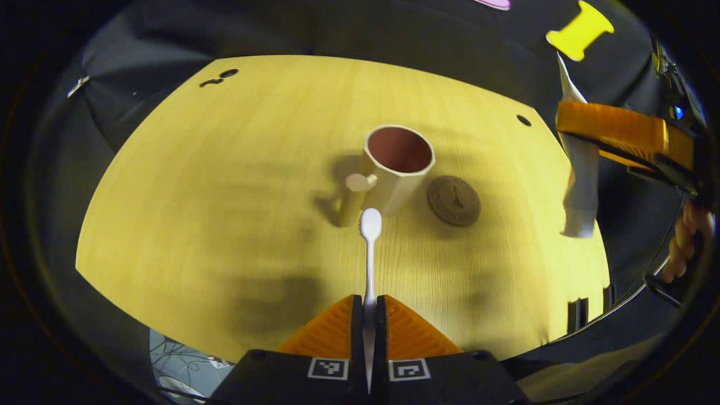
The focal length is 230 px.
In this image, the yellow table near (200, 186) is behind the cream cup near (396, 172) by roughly 6 centimetres.
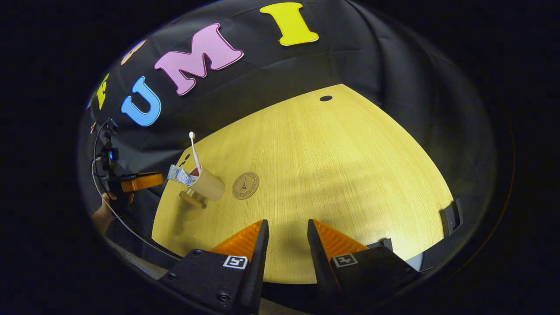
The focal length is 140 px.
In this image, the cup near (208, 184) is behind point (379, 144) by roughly 9 centimetres.
